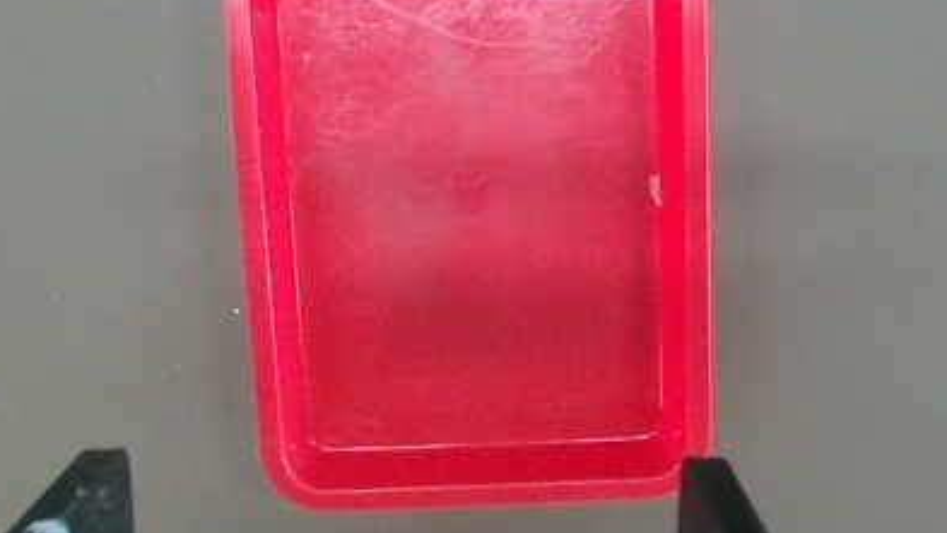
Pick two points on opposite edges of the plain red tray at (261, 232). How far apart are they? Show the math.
Physical size ≈ 27.2 cm
Edge pixels: (241, 228), (710, 208)
Apparent size = sqrt((710 - 241)^2 + (228 - 208)^2) = 469 px
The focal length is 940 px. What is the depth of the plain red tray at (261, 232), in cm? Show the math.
Distance = focal length * physical size / apparent size = 940 * 27.2 / 469 = 54.5 cm
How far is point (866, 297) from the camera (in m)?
0.564
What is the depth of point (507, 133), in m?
0.552
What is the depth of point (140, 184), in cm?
56.0
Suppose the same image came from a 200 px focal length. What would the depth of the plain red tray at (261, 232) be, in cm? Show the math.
Distance = focal length * physical size / apparent size = 200 * 27.2 / 469 = 11.6 cm
